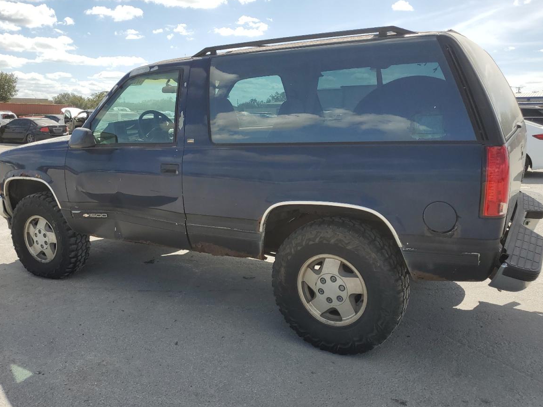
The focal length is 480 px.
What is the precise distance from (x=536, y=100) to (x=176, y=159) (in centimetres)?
4465

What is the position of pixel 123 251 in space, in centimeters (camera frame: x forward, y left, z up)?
(576, 177, -57)

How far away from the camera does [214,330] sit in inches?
145

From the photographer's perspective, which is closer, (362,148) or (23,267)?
(362,148)

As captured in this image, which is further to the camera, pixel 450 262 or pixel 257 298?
pixel 257 298

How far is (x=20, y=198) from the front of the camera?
504cm

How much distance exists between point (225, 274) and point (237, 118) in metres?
1.94

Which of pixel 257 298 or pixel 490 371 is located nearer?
pixel 490 371

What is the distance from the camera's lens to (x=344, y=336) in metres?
3.26

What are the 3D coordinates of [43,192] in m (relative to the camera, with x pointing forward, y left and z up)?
(4.71, 2.22, 0.11)

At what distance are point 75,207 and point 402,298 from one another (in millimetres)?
2966

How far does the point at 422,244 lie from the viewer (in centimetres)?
296

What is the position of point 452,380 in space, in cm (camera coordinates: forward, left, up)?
(302, -112, -109)

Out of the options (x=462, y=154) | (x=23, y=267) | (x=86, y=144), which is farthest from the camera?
(x=23, y=267)

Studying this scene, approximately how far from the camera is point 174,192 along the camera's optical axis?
3.79m

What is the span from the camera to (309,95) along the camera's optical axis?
3.33 meters

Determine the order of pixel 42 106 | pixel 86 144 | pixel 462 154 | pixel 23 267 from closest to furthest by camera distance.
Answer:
1. pixel 462 154
2. pixel 86 144
3. pixel 23 267
4. pixel 42 106

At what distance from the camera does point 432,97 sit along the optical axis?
2932 millimetres

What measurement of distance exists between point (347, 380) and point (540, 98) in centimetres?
4569

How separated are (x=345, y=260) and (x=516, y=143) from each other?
1.42 m

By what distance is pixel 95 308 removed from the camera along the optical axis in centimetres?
409

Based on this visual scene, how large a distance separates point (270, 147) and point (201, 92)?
32.4 inches

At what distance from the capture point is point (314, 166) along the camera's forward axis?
10.4 feet
